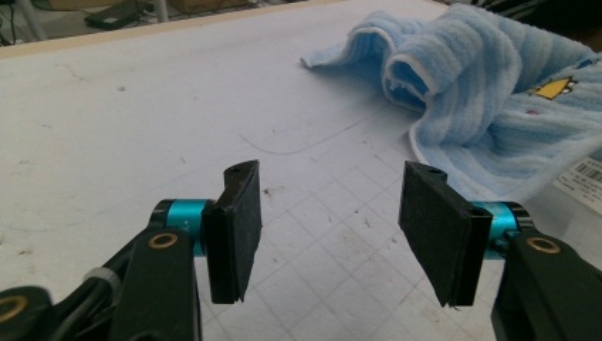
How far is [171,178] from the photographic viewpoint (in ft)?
0.580

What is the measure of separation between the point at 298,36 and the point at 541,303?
0.359 metres

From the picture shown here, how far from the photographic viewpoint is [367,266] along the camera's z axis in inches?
5.86

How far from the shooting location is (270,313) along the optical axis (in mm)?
128

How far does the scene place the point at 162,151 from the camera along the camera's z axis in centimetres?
19.3

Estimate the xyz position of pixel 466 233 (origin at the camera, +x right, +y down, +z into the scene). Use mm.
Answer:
(38, 15, 69)

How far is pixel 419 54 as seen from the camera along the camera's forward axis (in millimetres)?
215

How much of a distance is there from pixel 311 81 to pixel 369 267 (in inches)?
7.28

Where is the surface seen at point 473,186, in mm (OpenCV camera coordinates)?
(109, 11, 192)

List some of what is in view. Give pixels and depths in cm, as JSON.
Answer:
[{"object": "towel", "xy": [490, 91], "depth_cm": 21.7}]

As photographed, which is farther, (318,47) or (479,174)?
(318,47)

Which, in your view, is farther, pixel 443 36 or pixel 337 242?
pixel 443 36

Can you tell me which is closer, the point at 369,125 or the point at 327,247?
the point at 327,247

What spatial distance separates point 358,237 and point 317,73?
0.186m

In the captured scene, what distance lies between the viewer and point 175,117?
0.723 feet

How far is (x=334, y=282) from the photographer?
14.2 cm

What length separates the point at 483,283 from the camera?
0.147 m

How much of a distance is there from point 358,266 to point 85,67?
27.0cm
